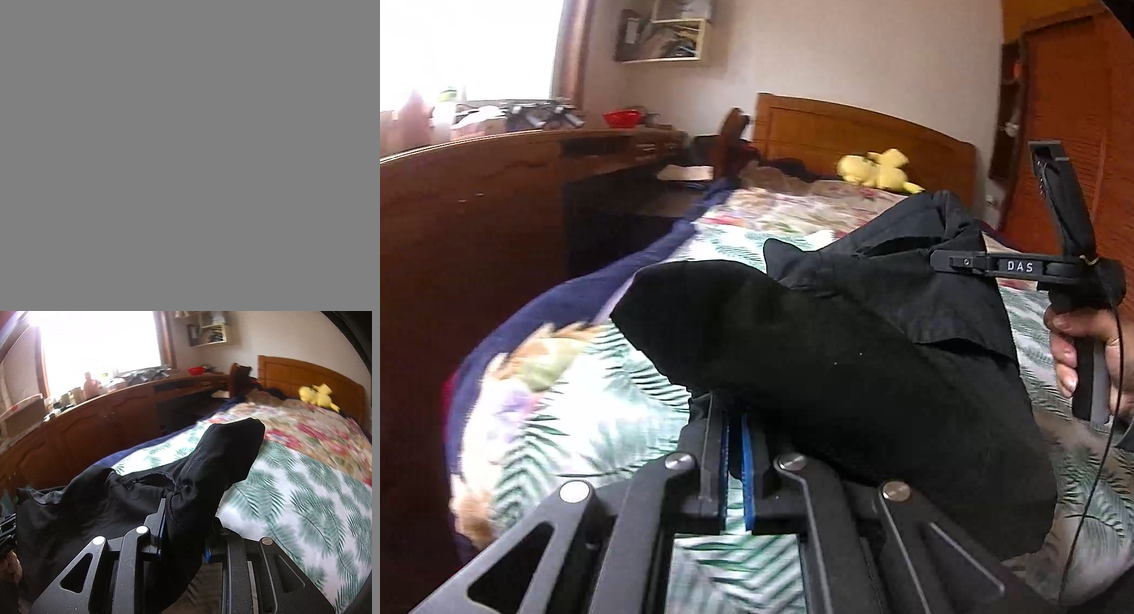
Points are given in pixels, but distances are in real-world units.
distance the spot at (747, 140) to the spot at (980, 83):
1.7 m
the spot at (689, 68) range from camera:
1.7 m
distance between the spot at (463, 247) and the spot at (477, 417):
0.6 m
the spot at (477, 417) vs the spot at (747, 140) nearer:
the spot at (477, 417)
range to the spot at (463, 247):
0.5 m
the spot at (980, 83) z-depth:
1.5 m
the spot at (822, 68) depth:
1.6 m
